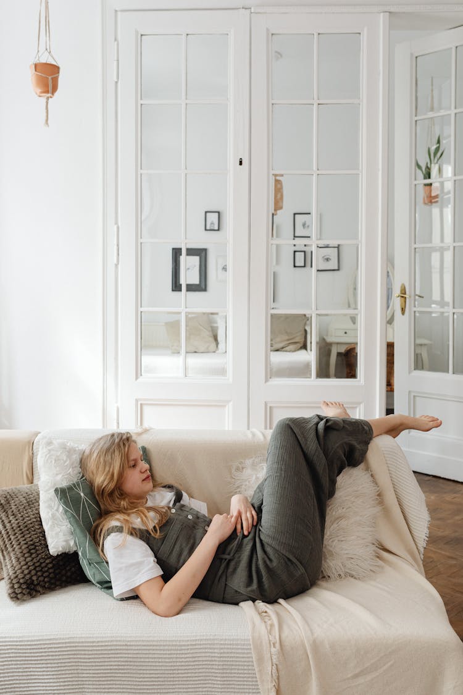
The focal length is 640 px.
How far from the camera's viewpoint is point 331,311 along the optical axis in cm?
352

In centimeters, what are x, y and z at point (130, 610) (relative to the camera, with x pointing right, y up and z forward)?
(-25, -65, 159)

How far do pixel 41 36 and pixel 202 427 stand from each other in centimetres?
235

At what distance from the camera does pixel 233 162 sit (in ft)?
11.4

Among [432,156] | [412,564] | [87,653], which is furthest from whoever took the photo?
[432,156]

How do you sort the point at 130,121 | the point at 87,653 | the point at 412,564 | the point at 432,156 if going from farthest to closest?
1. the point at 432,156
2. the point at 130,121
3. the point at 412,564
4. the point at 87,653

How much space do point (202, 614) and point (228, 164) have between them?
99.8 inches

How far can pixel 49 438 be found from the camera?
2125 millimetres

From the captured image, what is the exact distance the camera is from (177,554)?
1686 mm

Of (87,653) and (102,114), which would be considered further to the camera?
(102,114)

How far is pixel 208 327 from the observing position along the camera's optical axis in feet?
11.7

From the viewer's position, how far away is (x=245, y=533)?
1.72 metres

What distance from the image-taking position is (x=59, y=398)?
146 inches

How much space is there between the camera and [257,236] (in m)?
3.49

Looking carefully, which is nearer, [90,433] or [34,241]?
[90,433]

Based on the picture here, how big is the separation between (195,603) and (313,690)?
375 millimetres

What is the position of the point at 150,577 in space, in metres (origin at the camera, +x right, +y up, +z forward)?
(-0.20, -0.57, 1.59)

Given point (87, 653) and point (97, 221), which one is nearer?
point (87, 653)

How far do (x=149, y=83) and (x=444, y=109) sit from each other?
1.87 metres

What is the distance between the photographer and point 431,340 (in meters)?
4.17

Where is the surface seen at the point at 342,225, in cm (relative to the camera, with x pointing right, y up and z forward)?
(61, 67, 350)

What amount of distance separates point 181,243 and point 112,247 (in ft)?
1.26

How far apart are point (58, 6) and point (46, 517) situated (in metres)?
3.02
